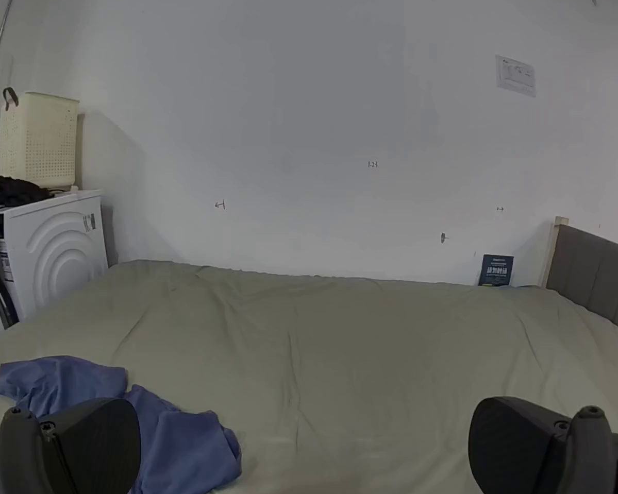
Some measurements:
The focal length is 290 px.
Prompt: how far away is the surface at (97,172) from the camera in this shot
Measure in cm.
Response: 126.2 cm

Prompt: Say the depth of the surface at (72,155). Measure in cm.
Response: 114.4 cm

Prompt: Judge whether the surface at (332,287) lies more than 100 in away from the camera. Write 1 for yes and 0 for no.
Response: 0

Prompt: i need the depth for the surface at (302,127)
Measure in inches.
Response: 45.0 in

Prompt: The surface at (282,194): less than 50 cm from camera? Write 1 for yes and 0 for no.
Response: 0

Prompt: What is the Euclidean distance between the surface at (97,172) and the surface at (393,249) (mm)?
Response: 1537 mm

